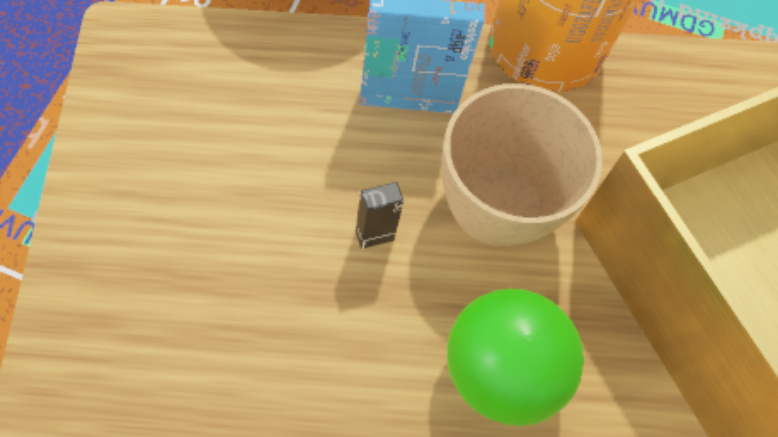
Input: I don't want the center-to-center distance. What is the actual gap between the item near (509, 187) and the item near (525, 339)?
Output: about 1 inch
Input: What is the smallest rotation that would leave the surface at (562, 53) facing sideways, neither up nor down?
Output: about 0°
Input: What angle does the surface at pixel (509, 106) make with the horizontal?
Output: about 84°
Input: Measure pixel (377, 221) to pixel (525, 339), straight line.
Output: about 4 inches
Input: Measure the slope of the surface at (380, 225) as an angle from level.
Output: about 90°
